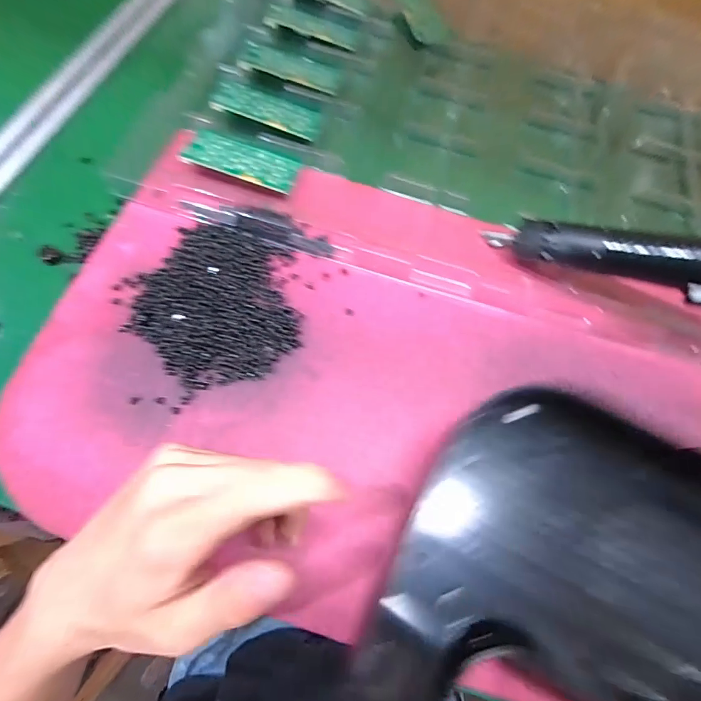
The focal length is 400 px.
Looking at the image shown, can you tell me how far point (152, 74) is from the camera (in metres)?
0.37

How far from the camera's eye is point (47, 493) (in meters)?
0.25

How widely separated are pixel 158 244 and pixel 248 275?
0.254 ft

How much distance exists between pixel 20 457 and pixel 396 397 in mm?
250

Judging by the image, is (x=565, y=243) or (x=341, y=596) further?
(x=565, y=243)

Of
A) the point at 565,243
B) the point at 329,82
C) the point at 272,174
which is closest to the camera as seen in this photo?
the point at 565,243

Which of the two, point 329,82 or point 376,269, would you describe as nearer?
point 376,269

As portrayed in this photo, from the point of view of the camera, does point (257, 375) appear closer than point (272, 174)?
Yes

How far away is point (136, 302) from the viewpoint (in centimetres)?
29.7

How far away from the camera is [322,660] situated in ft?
1.14

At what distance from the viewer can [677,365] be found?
32.4 centimetres

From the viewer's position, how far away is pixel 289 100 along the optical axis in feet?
1.25

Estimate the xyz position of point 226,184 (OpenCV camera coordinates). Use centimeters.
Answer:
(-10.2, -13.7, 33.3)

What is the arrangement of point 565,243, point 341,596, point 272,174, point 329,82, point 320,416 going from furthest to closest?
point 329,82 → point 272,174 → point 565,243 → point 320,416 → point 341,596

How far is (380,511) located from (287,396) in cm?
9.9

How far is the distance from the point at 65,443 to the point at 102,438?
0.071ft

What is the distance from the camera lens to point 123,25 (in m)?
0.43

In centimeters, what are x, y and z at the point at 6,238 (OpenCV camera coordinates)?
(-27.1, -8.8, 31.5)

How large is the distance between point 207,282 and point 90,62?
29.3 centimetres

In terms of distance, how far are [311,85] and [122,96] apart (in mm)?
174

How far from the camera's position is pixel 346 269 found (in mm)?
327

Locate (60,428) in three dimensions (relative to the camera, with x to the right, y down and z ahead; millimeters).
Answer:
(-188, 51, 257)

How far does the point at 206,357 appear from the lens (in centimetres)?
28.5
